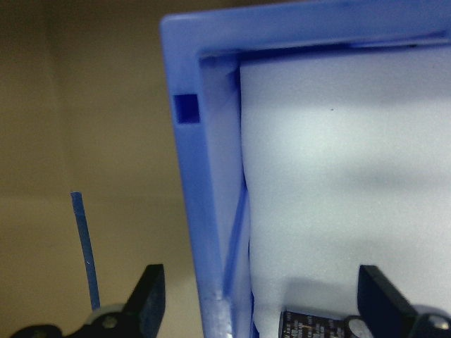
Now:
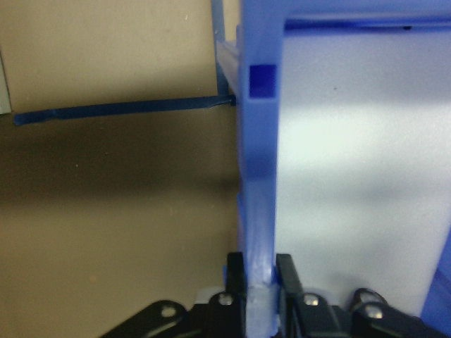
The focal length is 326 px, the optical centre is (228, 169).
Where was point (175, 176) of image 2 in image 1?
out of view
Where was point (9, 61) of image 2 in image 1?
out of view
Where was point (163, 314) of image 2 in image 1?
on the gripper
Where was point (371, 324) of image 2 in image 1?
on the gripper
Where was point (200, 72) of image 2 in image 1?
out of view
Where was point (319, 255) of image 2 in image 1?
out of view
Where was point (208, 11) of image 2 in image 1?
out of view
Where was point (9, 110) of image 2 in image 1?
out of view
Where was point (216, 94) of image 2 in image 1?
out of view
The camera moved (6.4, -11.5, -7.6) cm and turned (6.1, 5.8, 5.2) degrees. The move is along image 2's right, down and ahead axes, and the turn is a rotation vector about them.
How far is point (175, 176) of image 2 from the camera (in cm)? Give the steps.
Same point in image 1: out of view, so can't triangulate
Depth by eye ~ 30.1 cm
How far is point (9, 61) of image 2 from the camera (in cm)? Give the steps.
Same point in image 1: out of view, so can't triangulate
Depth by eye ~ 27.5 cm
